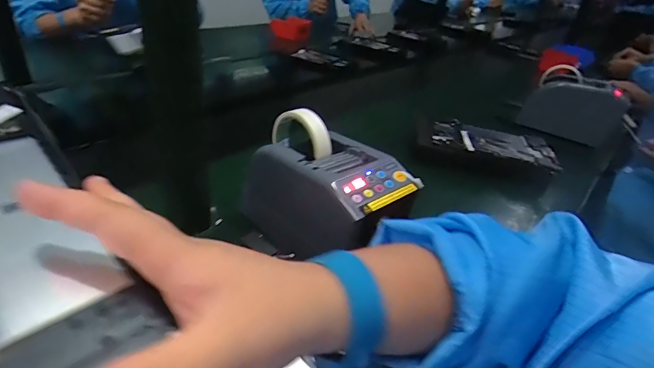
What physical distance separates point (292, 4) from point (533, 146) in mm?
1719

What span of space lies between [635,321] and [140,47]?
142.2 centimetres

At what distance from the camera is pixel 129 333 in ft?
0.503

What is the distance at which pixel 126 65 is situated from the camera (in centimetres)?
129.2

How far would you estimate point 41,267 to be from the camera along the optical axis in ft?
0.555

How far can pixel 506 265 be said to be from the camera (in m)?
0.218

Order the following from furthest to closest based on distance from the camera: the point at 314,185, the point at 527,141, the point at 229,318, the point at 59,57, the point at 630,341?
the point at 59,57 > the point at 527,141 > the point at 314,185 > the point at 630,341 > the point at 229,318

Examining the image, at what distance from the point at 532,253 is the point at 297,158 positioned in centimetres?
26.2

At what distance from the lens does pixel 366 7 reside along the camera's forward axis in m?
2.160

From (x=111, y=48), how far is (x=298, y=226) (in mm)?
1167

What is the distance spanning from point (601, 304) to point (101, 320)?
0.808 feet

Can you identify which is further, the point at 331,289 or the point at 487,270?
the point at 487,270

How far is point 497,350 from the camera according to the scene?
0.218 meters

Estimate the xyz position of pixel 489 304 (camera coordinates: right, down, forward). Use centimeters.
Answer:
(8.6, 6.4, 20.4)

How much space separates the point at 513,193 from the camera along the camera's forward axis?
0.721 metres

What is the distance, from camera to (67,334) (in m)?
0.148

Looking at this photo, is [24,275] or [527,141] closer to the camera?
[24,275]

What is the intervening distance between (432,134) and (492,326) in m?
0.611

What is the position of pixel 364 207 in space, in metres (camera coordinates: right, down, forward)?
(0.037, 0.023, 0.380)

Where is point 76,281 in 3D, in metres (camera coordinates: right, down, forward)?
(-0.107, 0.042, 0.166)

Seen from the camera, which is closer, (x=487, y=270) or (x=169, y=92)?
(x=487, y=270)

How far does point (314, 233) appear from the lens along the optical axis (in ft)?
1.392

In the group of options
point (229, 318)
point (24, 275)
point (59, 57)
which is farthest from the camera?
point (59, 57)
